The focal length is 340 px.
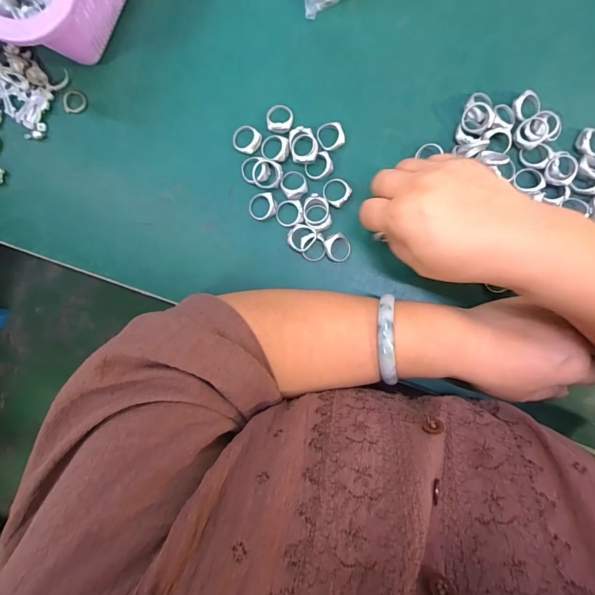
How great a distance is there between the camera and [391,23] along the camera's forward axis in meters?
0.286

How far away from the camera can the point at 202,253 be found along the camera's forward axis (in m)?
0.297

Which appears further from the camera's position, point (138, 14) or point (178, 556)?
point (138, 14)

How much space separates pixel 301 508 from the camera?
0.532ft

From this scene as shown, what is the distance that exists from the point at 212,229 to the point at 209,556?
9.11 inches

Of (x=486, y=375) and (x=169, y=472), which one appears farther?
(x=486, y=375)

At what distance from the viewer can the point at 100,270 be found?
0.293 meters

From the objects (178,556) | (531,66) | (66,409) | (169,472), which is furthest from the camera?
(531,66)

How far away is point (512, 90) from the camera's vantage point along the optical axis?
0.287m

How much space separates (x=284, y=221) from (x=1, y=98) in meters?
0.260

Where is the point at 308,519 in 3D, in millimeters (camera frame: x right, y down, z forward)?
(5, 104, 159)

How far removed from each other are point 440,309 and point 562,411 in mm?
165

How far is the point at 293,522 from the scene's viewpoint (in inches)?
6.18

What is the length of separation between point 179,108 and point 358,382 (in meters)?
0.269

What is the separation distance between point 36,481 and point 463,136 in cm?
37.1

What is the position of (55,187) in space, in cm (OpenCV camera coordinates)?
(-20.9, -9.5, 29.1)

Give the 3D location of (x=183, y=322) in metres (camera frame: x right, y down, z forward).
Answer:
(-0.066, 0.015, 0.195)

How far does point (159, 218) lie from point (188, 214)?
0.026m

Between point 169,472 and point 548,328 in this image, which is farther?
point 548,328

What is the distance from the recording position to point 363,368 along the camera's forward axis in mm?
238

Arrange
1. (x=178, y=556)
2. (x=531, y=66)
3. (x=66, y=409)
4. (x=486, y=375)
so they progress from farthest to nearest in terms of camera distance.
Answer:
(x=531, y=66)
(x=486, y=375)
(x=66, y=409)
(x=178, y=556)

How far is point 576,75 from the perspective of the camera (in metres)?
0.284

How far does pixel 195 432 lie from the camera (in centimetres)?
18.0
